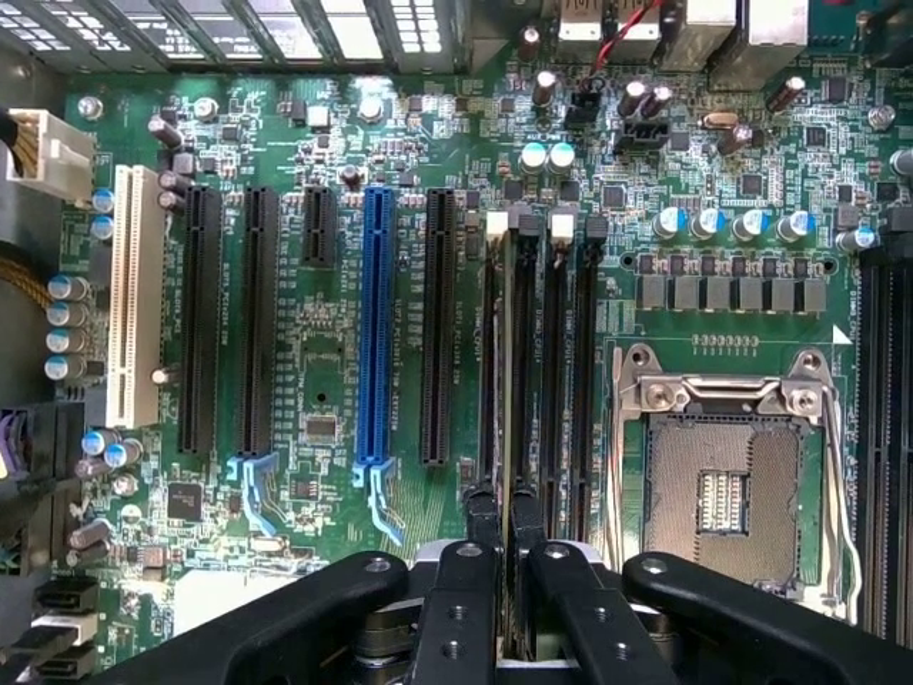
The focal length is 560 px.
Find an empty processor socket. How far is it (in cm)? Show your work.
Position in the image: (728, 487)
Endpoints: (649, 495), (793, 501)
Apparent span = √((793 - 649)² + (501 - 495)²) = 144 px
Actual span ≈ 4.8 cm
Depth = focal length · actual span / apparent span = 560 · 4.8 / 144 = 18.7 cm
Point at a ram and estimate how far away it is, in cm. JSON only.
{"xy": [502, 358], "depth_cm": 18.8}
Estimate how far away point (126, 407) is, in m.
0.18
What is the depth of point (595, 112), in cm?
18.3
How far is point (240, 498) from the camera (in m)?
0.20
